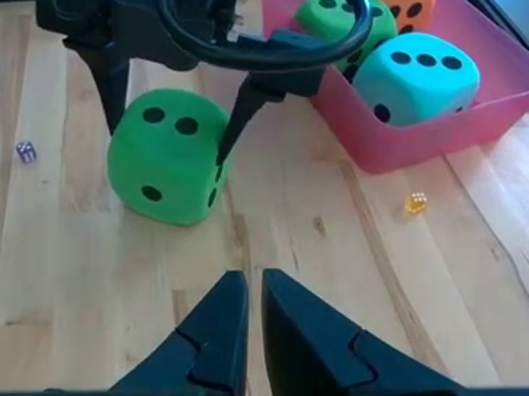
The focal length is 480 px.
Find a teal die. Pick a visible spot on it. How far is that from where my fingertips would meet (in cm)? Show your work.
Where the fingertips would meet: pixel (262, 296), depth ≈ 10.9 cm
Teal die: pixel (417, 79), depth ≈ 38.3 cm
Forward = object depth - fingertip depth = 38.3 - 10.9 = 27.4 cm
Right of the fingertips ≈ 15.3 cm
Down from the fingertips ≈ -13.0 cm
Straight-line distance = √(forward² + right² + down²) = √(27.4² + 15.3² + (-13.0)²) = 34.0 cm
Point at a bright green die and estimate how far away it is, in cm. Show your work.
Position in the image: (166, 174)
Edges: (149, 216), (190, 93)
Size in the image = √((190 - 149)² + (216 - 93)²) = 130 px
True size ≈ 10.0 cm
Distance from the camera = focal length × true size / size in the image = 480 × 10.0 / 130 = 36.9 cm
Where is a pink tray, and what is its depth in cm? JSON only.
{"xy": [385, 147], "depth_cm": 39.9}
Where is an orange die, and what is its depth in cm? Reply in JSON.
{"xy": [412, 0], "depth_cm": 47.0}
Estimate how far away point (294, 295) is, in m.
0.090
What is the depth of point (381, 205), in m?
0.412
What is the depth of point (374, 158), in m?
0.415
